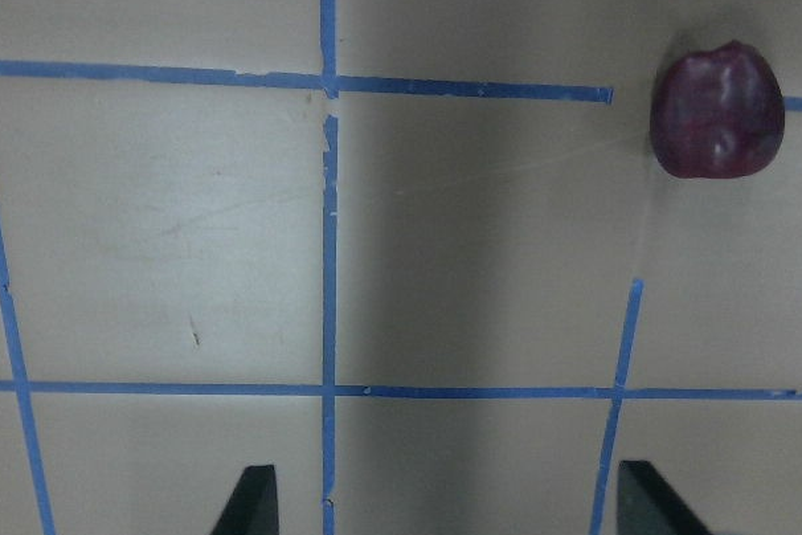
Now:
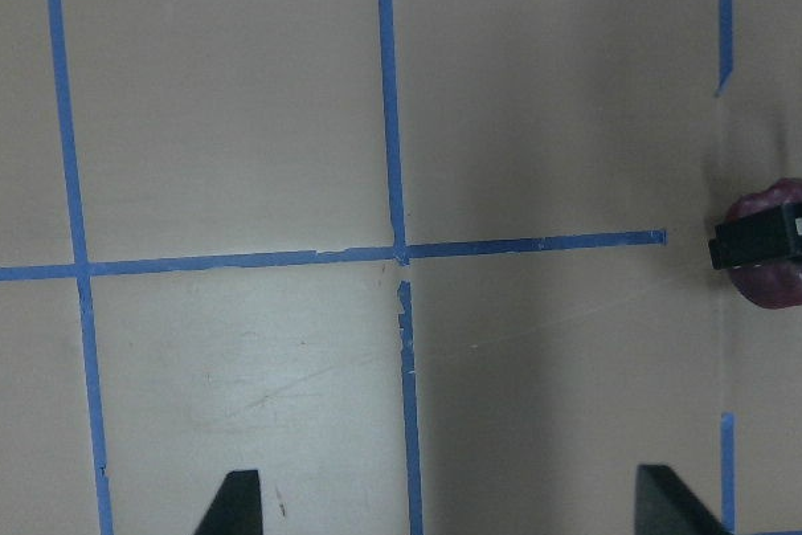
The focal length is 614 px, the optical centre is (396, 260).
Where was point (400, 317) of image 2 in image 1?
[324, 154]
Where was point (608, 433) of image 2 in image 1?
[522, 288]
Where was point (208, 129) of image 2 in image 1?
out of view
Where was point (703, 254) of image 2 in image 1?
[646, 118]
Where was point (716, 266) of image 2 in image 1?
[652, 129]
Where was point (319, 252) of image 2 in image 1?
[238, 73]
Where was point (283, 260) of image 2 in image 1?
[199, 79]
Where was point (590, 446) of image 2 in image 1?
[504, 299]
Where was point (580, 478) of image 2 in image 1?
[490, 328]
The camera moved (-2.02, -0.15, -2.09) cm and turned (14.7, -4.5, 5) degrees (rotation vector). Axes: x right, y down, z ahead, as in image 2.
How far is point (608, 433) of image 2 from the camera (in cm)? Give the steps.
Match in image 1: (522, 288)
Lens distortion: small
With the camera's turn undone = (522, 288) rotated by (-14.7, 4.5, -5) degrees = (590, 439)
Disparity in x = 590 − 608 = -18 px
Pixels from centre = 590 − 396 = 194 px
Depth = (focal length × move right − pixels from centre × move ahead) / disparity = (614 × (-2.02) − 194 × (-2.09)) / (-18) = (-1240.28 − (-405.46)) / (-18) = -834.82 / (-18) = 46.4 cm
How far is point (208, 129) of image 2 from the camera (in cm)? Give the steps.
Match in image 1: out of view, so can't triangulate
Estimated depth ≈ 45.2 cm
